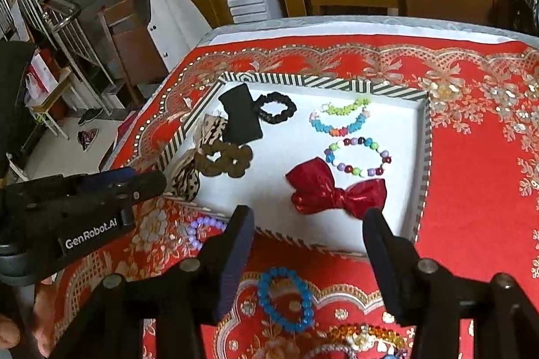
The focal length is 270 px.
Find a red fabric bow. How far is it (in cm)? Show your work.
Position in the image: (316, 193)
Opposite edges: (290, 184), (386, 192)
Size in pixels = √((386 - 290)² + (192 - 184)²) = 96 px
True size ≈ 10.5 cm
Depth = focal length × true size / size in pixels = 270 × 10.5 / 96 = 29.5 cm
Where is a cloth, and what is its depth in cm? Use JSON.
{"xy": [528, 195], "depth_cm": 24.6}
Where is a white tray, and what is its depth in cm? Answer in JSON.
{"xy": [397, 122], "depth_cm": 35.0}
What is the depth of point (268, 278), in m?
0.247
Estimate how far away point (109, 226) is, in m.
0.101
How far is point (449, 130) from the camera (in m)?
0.331
